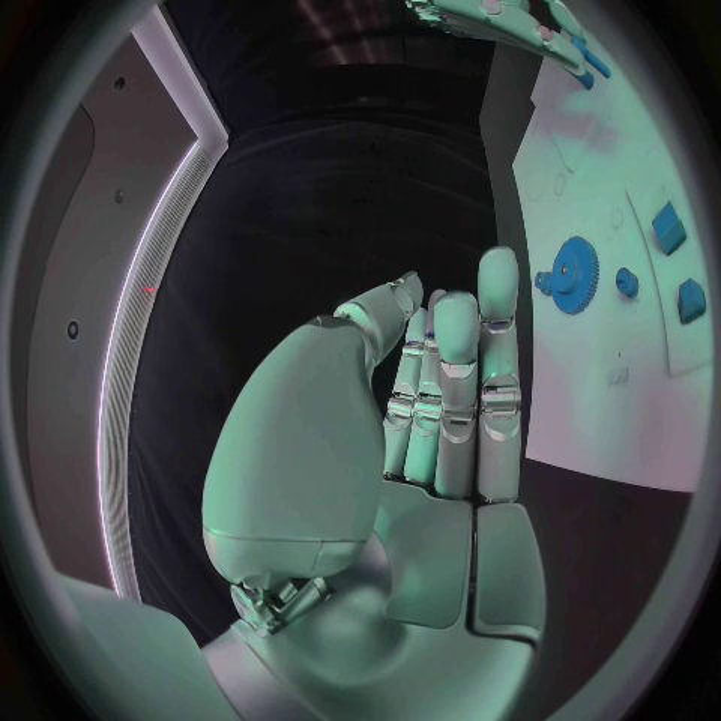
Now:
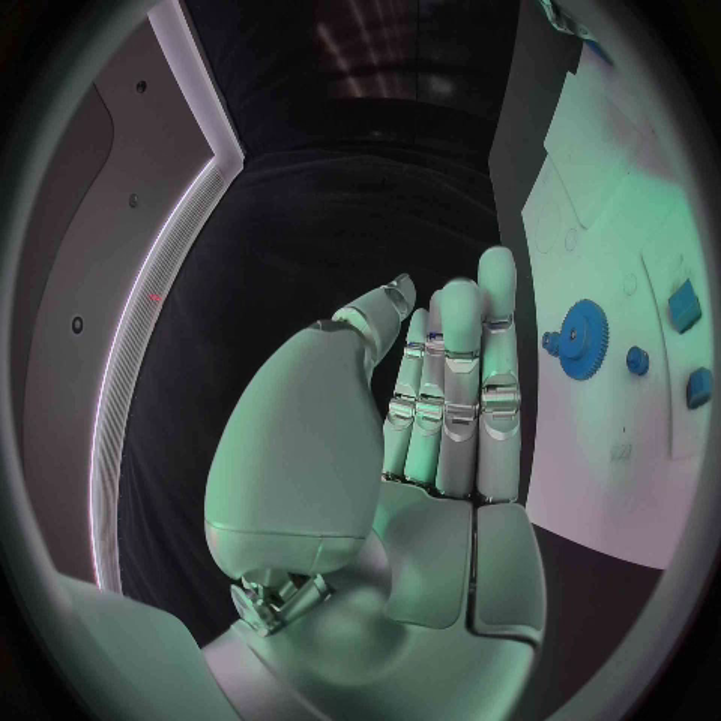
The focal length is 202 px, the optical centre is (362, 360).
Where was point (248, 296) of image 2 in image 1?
[243, 273]
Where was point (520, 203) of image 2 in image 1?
[510, 157]
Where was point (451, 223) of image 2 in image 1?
[443, 183]
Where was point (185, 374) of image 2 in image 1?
[186, 360]
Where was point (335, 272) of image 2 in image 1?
[329, 239]
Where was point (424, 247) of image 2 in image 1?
[417, 208]
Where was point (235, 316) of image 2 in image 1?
[231, 294]
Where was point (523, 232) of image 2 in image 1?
[514, 183]
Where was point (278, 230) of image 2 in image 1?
[269, 205]
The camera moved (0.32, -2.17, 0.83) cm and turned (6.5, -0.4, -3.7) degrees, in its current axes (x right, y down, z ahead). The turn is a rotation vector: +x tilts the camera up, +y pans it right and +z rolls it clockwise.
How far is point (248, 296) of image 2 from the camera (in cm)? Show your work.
Same point in image 1: (243, 273)
Lens distortion: too large to triangulate
Depth by eye ≈ 73.6 cm
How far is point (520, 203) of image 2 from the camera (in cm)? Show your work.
Same point in image 1: (510, 157)
Lens distortion: too large to triangulate
Depth by eye ≈ 27.6 cm
